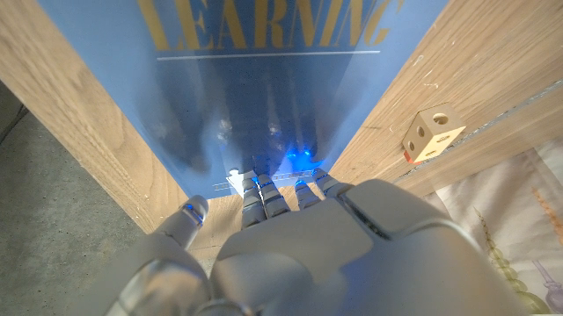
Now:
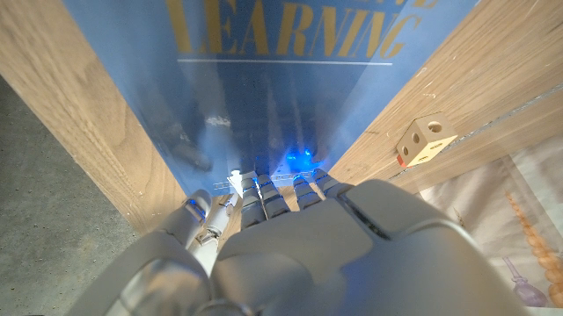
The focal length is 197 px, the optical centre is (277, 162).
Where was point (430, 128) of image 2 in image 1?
[436, 120]
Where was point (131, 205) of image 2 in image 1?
[139, 209]
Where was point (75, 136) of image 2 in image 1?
[77, 141]
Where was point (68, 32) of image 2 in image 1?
[58, 39]
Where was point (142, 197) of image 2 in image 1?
[147, 199]
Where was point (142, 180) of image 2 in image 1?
[145, 182]
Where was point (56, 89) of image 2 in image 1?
[55, 96]
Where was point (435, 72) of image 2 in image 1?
[434, 59]
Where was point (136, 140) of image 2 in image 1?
[135, 142]
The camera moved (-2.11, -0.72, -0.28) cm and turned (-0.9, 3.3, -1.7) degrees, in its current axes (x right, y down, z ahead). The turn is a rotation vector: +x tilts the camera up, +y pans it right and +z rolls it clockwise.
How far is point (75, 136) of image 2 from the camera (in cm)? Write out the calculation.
Match in image 1: (77, 141)
Lens distortion: small
With the camera's turn undone = (77, 141) rotated by (0.9, -3.3, 1.7) degrees = (53, 130)
Disparity in x = 53 - 75 = -22 px
Pixels from centre = 53 - 277 = -224 px
Depth = (focal length * move right - pixels from centre * move ahead) / disparity = (197 * (-2.11) - (-224) * (-0.28)) / (-22) = (-415.67 - 62.72) / (-22) = -478.39 / (-22) = 21.7 cm
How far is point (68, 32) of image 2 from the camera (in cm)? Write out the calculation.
Match in image 1: (58, 39)
Lens distortion: small, but non-square pixels can throw off triangulation
Estimated depth: about 13.9 cm
